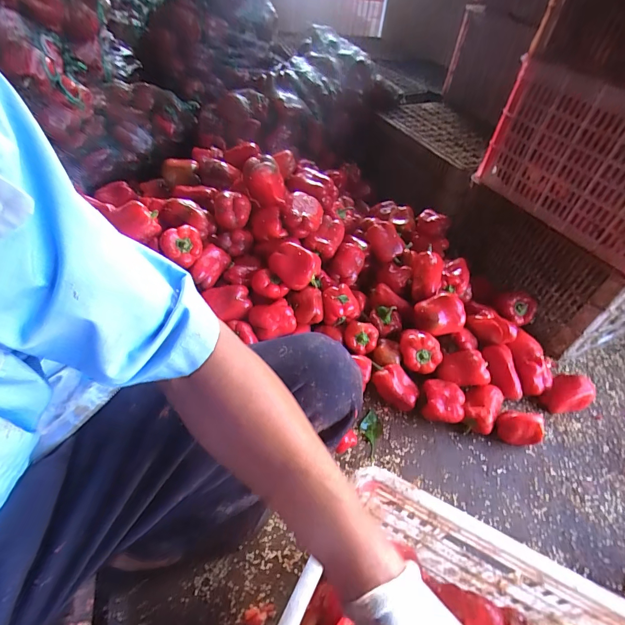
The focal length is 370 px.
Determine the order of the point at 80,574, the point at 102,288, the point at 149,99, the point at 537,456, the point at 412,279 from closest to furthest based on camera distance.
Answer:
the point at 102,288 < the point at 80,574 < the point at 537,456 < the point at 412,279 < the point at 149,99

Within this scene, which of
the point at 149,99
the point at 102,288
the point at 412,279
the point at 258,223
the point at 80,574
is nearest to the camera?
the point at 102,288

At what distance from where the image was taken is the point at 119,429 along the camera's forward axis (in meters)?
0.378

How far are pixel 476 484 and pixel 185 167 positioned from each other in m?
1.367

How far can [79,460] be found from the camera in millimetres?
362

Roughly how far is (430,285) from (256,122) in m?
1.404

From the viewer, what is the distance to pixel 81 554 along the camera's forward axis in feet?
1.079

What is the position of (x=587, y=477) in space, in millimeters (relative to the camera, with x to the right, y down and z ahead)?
(571, 343, 759)

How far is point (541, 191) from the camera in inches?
38.45

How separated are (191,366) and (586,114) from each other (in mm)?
974

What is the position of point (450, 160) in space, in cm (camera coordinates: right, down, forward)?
(62.8, -69.2, 166.0)

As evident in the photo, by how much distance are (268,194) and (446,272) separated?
55.6 centimetres

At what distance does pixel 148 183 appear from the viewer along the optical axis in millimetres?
1514

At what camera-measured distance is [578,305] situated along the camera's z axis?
3.010 ft

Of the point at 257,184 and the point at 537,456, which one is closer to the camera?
the point at 537,456

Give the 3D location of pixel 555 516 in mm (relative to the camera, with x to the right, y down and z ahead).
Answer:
(462, 388, 697)

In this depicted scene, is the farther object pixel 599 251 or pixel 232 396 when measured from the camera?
pixel 599 251

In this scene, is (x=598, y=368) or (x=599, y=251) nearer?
(x=599, y=251)

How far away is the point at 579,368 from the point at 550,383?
8.64 inches

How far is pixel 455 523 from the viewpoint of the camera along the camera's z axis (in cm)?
41.5

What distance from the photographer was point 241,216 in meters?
1.024

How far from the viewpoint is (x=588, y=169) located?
0.847 meters

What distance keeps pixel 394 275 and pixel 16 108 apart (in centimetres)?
90.4
